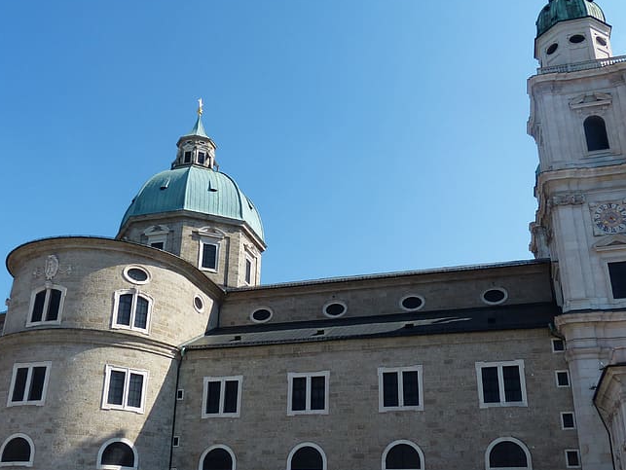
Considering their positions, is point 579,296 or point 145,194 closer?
point 579,296

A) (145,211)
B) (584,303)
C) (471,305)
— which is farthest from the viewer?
(145,211)

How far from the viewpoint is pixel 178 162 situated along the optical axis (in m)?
47.7

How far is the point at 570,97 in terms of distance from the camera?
34024 mm

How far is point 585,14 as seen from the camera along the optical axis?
36.0 m

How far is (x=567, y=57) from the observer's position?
35.5 meters

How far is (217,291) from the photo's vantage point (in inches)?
1452

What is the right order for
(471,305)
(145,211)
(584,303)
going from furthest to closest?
(145,211), (471,305), (584,303)

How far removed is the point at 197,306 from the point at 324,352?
8.23 meters

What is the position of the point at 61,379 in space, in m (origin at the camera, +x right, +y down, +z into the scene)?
(-10.99, 6.31, 28.20)

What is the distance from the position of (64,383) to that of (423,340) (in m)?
15.9

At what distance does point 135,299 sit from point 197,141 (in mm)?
19887

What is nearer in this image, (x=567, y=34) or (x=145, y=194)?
(x=567, y=34)

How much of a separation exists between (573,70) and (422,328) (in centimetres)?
1602

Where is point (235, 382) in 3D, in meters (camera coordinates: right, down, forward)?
(-3.73, 7.10, 30.94)

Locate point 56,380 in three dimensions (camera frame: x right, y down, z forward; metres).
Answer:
(-11.20, 6.40, 28.19)

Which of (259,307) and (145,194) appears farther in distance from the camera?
(145,194)

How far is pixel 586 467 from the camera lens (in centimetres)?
2508

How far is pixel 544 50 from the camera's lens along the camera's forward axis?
122 feet

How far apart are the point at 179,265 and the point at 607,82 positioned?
23804mm

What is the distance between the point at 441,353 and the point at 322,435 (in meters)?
6.39

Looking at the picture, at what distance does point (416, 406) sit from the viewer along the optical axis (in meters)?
28.1

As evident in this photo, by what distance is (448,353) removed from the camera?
28750 mm
